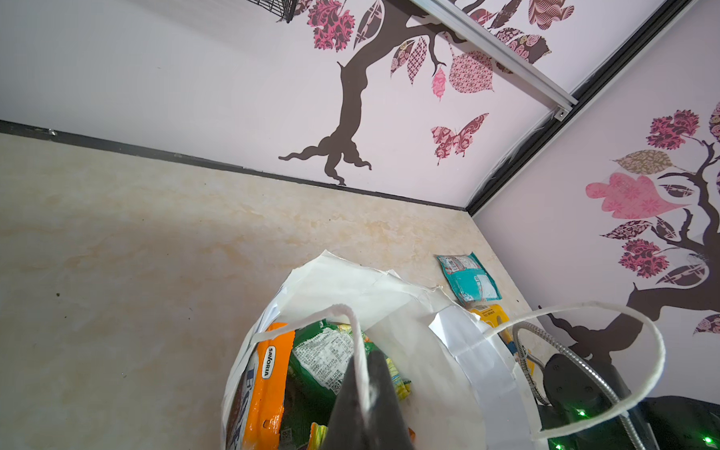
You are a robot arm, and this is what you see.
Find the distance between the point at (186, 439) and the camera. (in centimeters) 30.0 cm
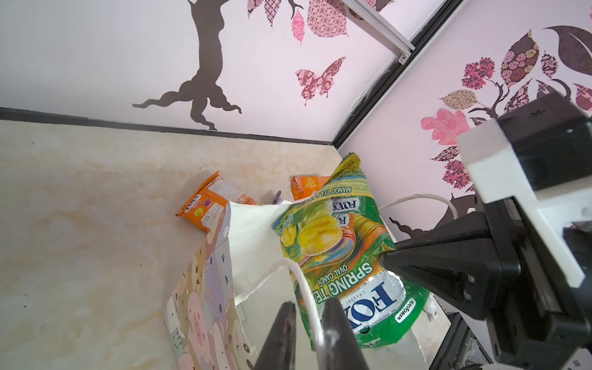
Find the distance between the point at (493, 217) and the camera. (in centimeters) 15.6 cm
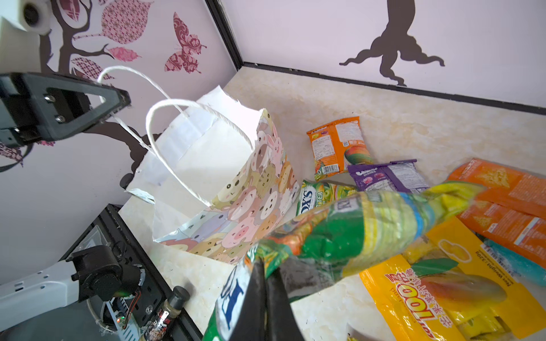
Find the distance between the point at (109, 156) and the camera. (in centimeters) 62.5 cm
